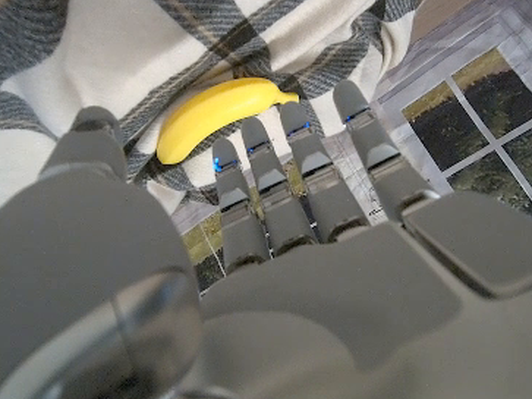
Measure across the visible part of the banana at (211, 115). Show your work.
Actual size ≈ 13.2 cm
Edge pixels: (157, 143), (273, 84)
Size in pixels = √((273 − 157)² + (143 − 84)²) = 130 px
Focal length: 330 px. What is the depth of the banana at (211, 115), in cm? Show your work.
Depth = focal length × actual size / size in pixels = 330 × 13.2 / 130 = 33.5 cm
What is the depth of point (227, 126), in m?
0.345
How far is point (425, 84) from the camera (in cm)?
56.6
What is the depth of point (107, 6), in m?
0.189
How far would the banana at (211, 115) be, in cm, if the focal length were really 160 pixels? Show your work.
Depth = focal length × actual size / size in pixels = 160 × 13.2 / 130 = 16.2 cm
